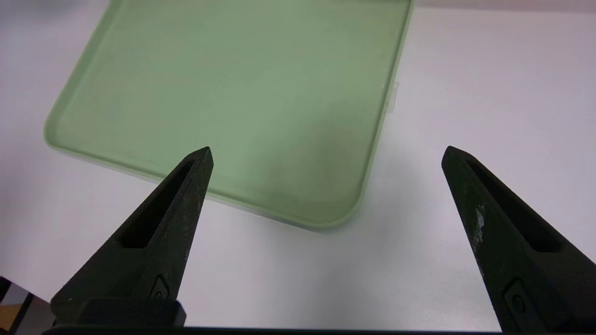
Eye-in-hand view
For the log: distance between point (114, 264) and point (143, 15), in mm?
approx. 414 millimeters
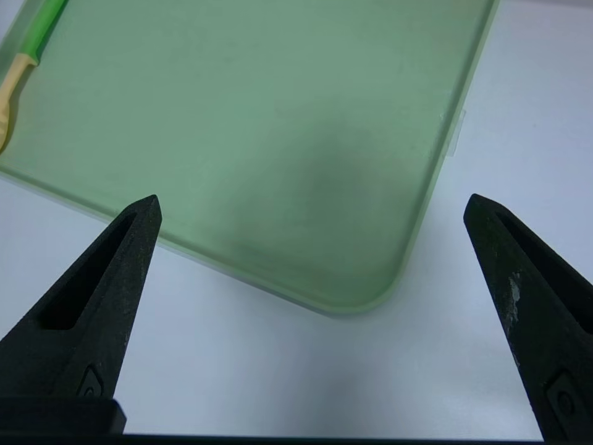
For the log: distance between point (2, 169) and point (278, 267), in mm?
approx. 249 millimeters
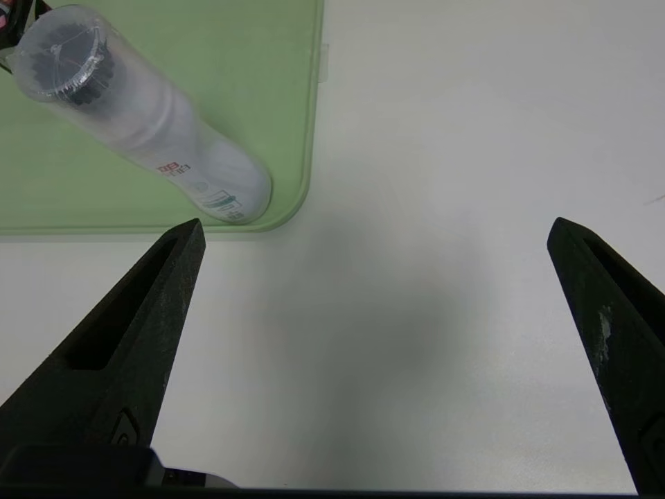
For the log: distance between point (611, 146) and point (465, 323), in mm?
approx. 126 millimeters
